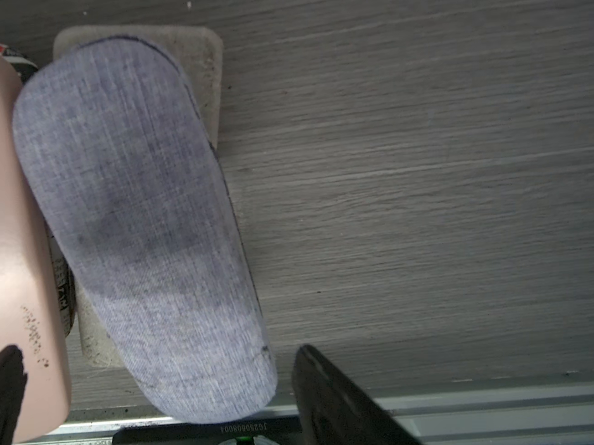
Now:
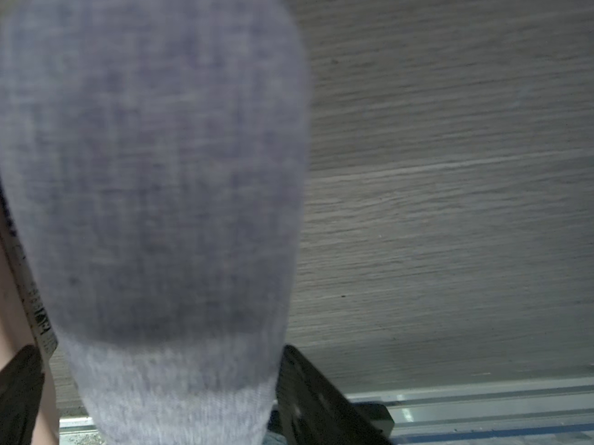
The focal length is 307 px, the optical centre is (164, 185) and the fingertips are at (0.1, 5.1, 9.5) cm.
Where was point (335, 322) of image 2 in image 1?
[315, 319]
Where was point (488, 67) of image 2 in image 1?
[399, 96]
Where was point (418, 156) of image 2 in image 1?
[360, 164]
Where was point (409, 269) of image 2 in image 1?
[372, 266]
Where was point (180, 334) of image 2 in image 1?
[156, 263]
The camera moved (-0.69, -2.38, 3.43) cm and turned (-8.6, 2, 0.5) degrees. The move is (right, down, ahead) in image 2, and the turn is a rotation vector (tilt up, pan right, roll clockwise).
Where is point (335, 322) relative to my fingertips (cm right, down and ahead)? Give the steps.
Same point in image 1: (315, 319)
Lens distortion: small
With the camera's turn undone = (315, 319) rotated by (8.6, -2, -0.5) degrees = (296, 264)
Shift in y = 264 − 322 = -58 px
Pixels from centre = 264 − 185 = 79 px
Depth = (focal length × move down − pixels from centre × move ahead) / shift = (307 × (-2.38) − 79 × 3.43) / (-58) = (-730.66 − 270.97) / (-58) = -1001.63 / (-58) = 17.3 cm
Right of the camera ≈ 9.7 cm
Down from the camera ≈ 7.2 cm
From the fingertips = (right, down, depth) − fingertips = (9.7, 7.2, 17.3) − (0.1, 5.1, 9.5) = (9.6, 2.1, 7.8) cm
Between the fingers? no
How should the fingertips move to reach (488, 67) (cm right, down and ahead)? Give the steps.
Same point in image 1: (399, 96)
Lens distortion: small
With the camera's turn undone = (399, 96) rotated by (8.6, -2, -0.5) degrees = (394, 44)
Shift in x = 394 − 488 = -94 px
Pixels from centre = 394 − 164 = 230 px
Depth = (focal length × move right − pixels from centre × move ahead) / shift = (307 × (-0.69) − 230 × 3.43) / (-94) = (-211.83 − 788.9) / (-94) = -1000.73 / (-94) = 10.6 cm
Right of the camera ≈ 11.2 cm
Down from the camera ≈ -3.8 cm
From the fingertips = (right, down, depth) − fingertips = (11.2, -3.8, 10.6) − (0.1, 5.1, 9.5) = (11.1, -8.9, 1.1) cm
Between the fingers? no
